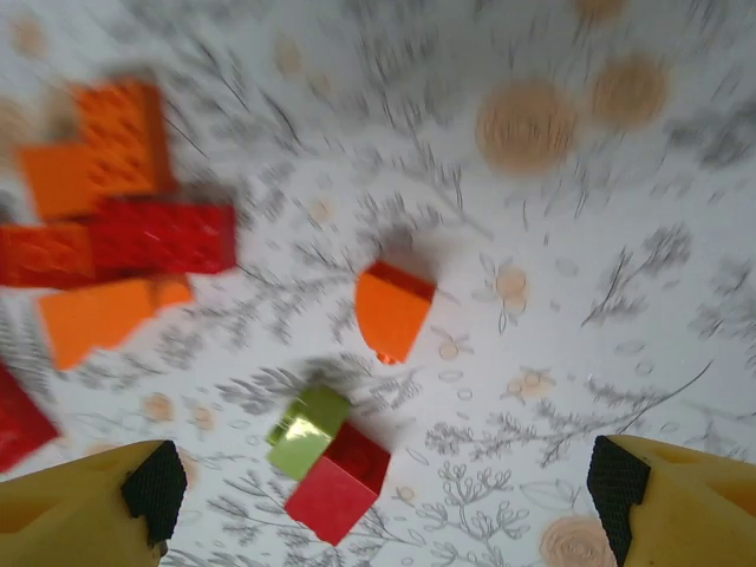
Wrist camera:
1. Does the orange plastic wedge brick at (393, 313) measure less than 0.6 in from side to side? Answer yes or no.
no
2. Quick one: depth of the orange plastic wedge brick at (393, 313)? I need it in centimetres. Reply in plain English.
The distance from the camera to the orange plastic wedge brick at (393, 313) is 18.5 cm.
